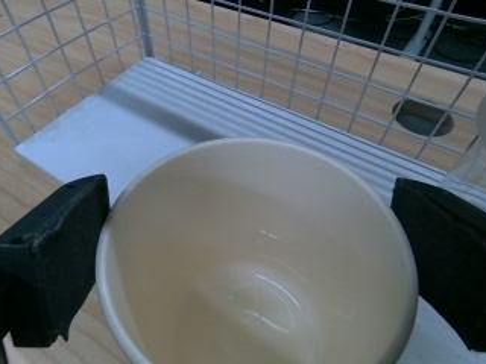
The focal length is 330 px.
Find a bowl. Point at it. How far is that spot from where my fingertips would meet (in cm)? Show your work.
Where the fingertips would meet: pixel (247, 201), depth: about 11.2 cm
Bowl: pixel (255, 269), depth: about 12.6 cm
Ahead = object depth - fingertip depth = 12.6 - 11.2 = 1.4 cm
Right of the fingertips: about 0.4 cm
Down from the fingertips: about 2.7 cm
Straight-line distance = sqrt(ahead^2 + right^2 + down^2) = sqrt(1.4^2 + 0.4^2 + 2.7^2) = 3.1 cm
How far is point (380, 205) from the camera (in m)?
0.088
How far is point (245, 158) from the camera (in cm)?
10.9
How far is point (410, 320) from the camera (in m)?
0.071
